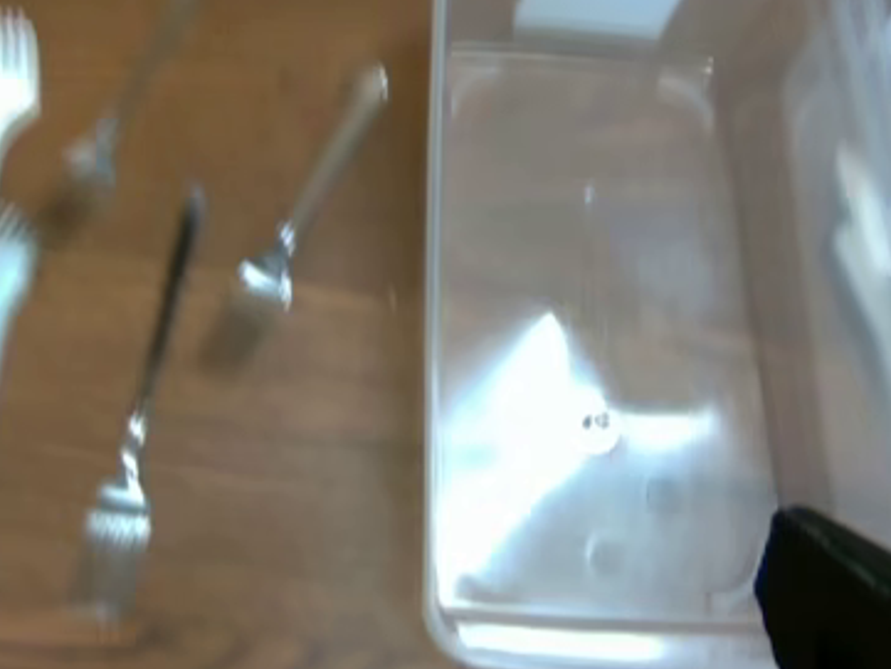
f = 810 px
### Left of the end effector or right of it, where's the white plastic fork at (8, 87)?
My answer: left.

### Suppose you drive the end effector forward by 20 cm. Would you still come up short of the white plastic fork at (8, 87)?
yes

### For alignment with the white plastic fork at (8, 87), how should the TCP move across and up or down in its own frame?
It's 19.9 cm left and 4.0 cm down.

